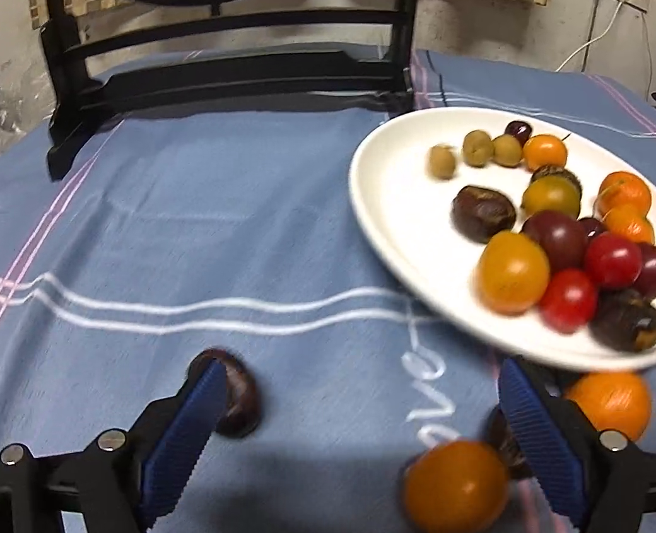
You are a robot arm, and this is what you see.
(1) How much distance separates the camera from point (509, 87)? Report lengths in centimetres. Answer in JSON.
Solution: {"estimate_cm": 42.8}
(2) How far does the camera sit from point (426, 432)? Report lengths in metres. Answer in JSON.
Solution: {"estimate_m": 0.149}
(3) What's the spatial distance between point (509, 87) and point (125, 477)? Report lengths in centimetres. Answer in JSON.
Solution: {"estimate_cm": 53.6}
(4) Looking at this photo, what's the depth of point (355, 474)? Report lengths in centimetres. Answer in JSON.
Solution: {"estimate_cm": 13.8}
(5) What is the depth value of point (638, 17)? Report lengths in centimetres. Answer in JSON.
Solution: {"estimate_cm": 69.2}
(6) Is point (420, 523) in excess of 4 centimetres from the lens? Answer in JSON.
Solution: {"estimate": true}
